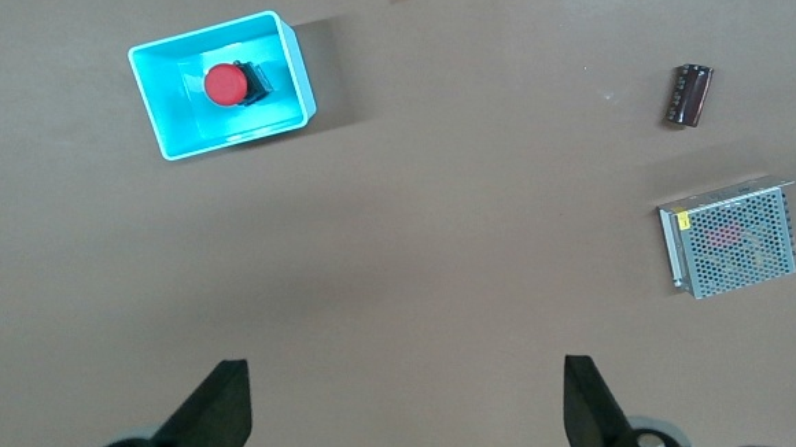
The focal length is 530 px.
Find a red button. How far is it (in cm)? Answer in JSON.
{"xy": [224, 81], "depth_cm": 47.8}
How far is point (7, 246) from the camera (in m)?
0.585
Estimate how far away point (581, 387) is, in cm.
13.0
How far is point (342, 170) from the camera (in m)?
0.572
